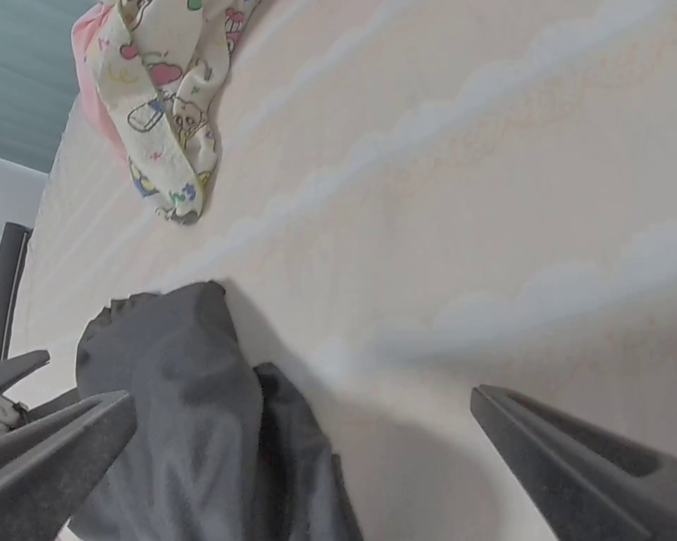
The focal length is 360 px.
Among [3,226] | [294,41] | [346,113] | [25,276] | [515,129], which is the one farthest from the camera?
[3,226]

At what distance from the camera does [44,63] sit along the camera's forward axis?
1319 mm

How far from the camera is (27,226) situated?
2.027 metres

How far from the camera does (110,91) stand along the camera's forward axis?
0.218 metres

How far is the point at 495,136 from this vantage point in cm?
11.6

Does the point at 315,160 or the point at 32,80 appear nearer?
the point at 315,160

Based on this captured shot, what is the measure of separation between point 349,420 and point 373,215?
7.9 cm

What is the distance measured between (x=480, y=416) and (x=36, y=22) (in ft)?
6.877

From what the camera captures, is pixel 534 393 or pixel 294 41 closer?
pixel 534 393

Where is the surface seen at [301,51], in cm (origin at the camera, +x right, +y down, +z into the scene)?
(-2.0, -13.4, 19.8)

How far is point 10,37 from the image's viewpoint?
1111 mm

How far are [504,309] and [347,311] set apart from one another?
5.9 cm

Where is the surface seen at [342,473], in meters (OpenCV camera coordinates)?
(0.003, 0.077, 0.132)

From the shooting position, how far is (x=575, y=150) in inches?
3.88

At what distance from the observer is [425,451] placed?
115 mm

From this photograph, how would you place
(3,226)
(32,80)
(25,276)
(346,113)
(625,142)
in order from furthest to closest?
(3,226) → (32,80) → (25,276) → (346,113) → (625,142)

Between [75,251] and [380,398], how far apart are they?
56.6 centimetres

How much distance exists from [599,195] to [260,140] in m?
0.178

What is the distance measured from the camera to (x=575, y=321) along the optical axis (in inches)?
3.72

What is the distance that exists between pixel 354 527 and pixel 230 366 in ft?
0.256

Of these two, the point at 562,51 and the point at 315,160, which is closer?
the point at 562,51

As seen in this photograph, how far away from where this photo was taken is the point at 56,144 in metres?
1.912

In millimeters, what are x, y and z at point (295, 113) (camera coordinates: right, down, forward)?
(-23, -87, 190)
